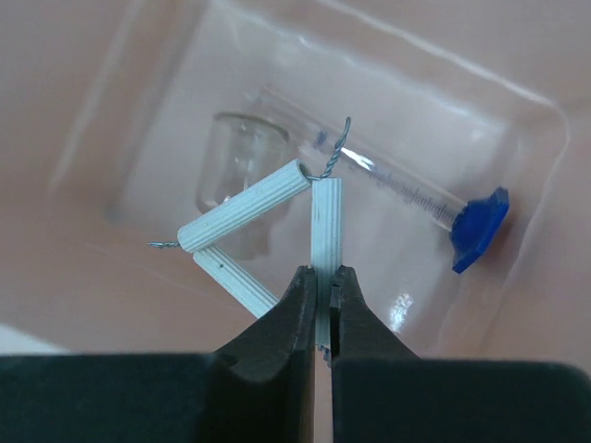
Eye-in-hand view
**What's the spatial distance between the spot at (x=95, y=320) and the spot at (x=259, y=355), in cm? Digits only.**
13.1

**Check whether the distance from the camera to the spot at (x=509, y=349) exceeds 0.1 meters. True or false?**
True

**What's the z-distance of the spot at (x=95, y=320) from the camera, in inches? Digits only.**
7.3

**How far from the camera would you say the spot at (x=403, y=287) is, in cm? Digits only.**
28.7

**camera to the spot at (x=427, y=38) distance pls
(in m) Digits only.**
0.258

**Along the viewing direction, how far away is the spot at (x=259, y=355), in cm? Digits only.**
7.7

